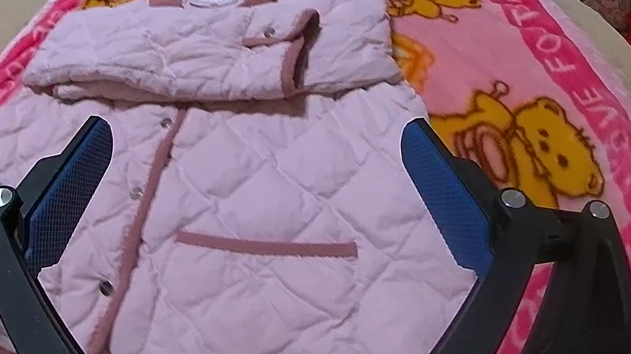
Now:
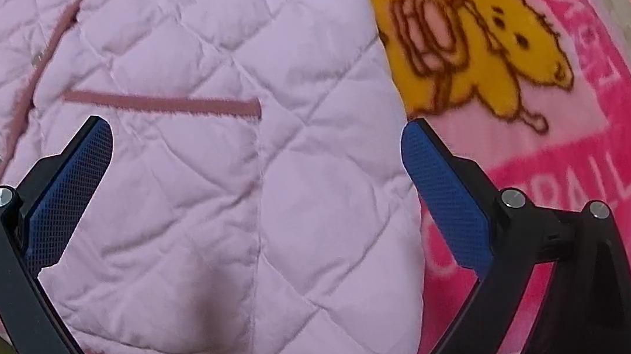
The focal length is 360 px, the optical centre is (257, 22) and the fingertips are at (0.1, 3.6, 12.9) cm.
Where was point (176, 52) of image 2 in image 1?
[280, 200]
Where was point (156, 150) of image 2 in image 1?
[272, 287]
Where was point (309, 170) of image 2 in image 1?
[396, 295]
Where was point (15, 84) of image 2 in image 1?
[121, 220]
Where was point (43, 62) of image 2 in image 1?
[146, 199]
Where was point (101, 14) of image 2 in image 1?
[196, 152]
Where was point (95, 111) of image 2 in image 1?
[212, 253]
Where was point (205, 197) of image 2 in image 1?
[316, 321]
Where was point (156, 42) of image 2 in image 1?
[258, 189]
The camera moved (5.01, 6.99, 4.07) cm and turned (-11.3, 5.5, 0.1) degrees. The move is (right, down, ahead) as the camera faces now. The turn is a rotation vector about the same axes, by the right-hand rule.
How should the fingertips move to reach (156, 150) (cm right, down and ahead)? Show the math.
Match in image 1: (272, 287)
Lens distortion: too large to triangulate
Depth: about 19.7 cm
Right of the camera: about -6.0 cm
Down from the camera: about 7.6 cm
From the fingertips = (right, down, depth) - fingertips = (-6.0, 7.6, 19.7) - (0.1, 3.6, 12.9) = (-6.1, 4.0, 6.8) cm
Between the fingers? no
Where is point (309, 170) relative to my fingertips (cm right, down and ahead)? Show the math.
Match in image 1: (396, 295)
Lens distortion: too large to triangulate
Depth: about 18.5 cm
Right of the camera: about 2.9 cm
Down from the camera: about 8.2 cm
From the fingertips = (right, down, depth) - fingertips = (2.9, 8.2, 18.5) - (0.1, 3.6, 12.9) = (2.8, 4.6, 5.6) cm
Between the fingers? no
